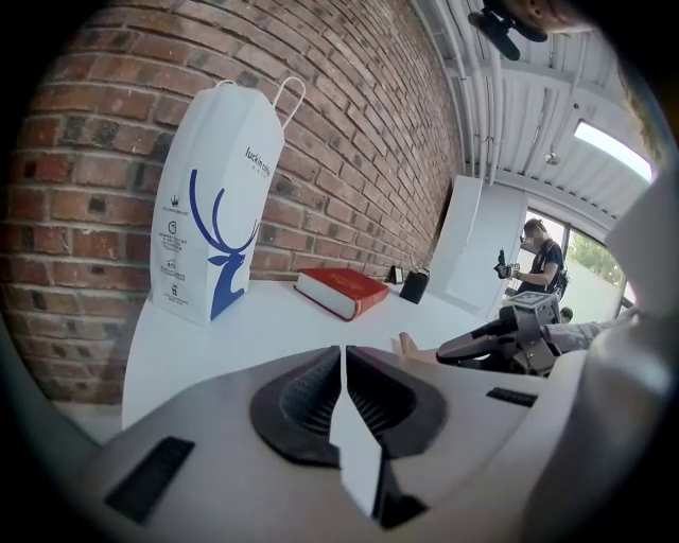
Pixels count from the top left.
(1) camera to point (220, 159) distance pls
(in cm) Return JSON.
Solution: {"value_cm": 11.7}
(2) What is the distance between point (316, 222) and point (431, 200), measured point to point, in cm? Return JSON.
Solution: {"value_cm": 104.0}
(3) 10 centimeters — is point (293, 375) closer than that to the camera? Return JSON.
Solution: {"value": true}
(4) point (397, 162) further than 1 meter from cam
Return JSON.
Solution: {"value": false}
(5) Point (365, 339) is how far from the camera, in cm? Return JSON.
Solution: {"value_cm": 26.2}
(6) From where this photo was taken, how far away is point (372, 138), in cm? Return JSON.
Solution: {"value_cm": 43.7}
